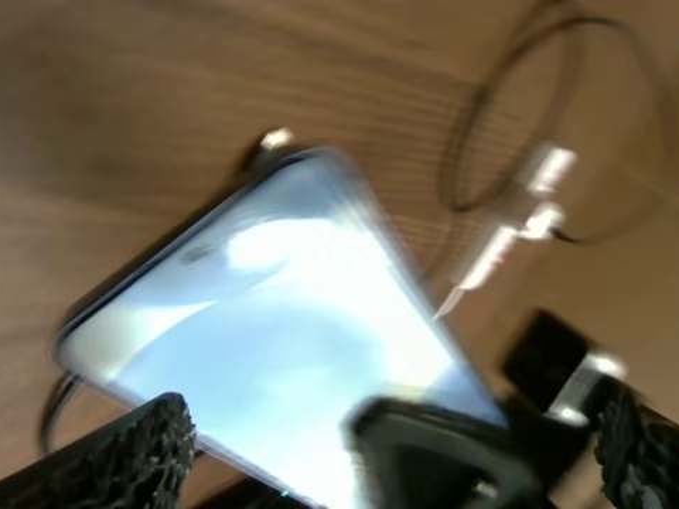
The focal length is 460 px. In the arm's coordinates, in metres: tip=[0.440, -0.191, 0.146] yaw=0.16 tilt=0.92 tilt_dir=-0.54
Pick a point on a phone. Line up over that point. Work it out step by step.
Phone: pixel (263, 318)
Where the gripper would land: (267, 280)
Error right in the image: about -0.006 m
Error up in the image: about -0.010 m
Image right, in the arm's axes = (cos(yaw), sin(yaw)) = (cos(0.16), sin(0.16)) = (0.987, 0.159)
Image up, in the arm's axes = (-sin(yaw), cos(yaw)) = (-0.159, 0.987)
Move = error right * image right + error up * image up = -0.006 * (0.987, 0.159) + (-0.010) * (-0.159, 0.987) = (-0.004, -0.011) m
New position = tip + move = (0.440, -0.191) + (-0.004, -0.011) = (0.436, -0.202) m
Distance to move = sqrt((-0.004)^2 + (-0.011)^2) = 0.012 m
Lined up before the move (within 0.02 m)? 0.012 < 0.02, so yes
